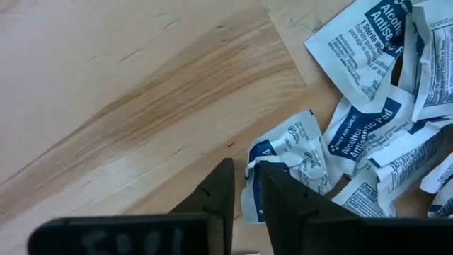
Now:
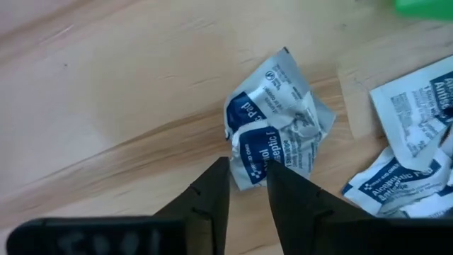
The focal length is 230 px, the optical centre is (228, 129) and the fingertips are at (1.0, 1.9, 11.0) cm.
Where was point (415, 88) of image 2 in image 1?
[350, 26]
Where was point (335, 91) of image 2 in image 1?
[272, 38]
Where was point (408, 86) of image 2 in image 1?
[342, 27]
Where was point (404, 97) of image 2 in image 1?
[341, 39]
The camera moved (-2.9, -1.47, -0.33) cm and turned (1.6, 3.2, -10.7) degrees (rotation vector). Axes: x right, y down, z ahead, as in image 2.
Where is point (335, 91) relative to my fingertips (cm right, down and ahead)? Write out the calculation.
In image 1: (272, 38)
Lens distortion: small
With the camera's turn undone = (272, 38) rotated by (-1.6, -3.2, 10.7) degrees = (274, 55)
Parallax in x = 274 − 335 = -61 px
Pixels from centre = 274 − 228 = 46 px
Depth = (focal length × move right − pixels from centre × move ahead) / parallax = (230 × (-2.9) − 46 × (-0.33)) / (-61) = (-667 − (-15.18)) / (-61) = -651.82 / (-61) = 10.7 cm
Right of the camera = (x − centre x) × depth / focal length = (335 − 228) × 10.7 / 230 = 5.0 cm
Down from the camera = (y − centre y) × depth / focal length = (91 − 129) × 10.7 / 230 = -1.8 cm
Offset = (right, down, depth) − fingertips = (5.0, -1.8, 10.7) − (1.0, 1.9, 11.0) = (4.0, -3.7, -0.3) cm
Between the fingers? no
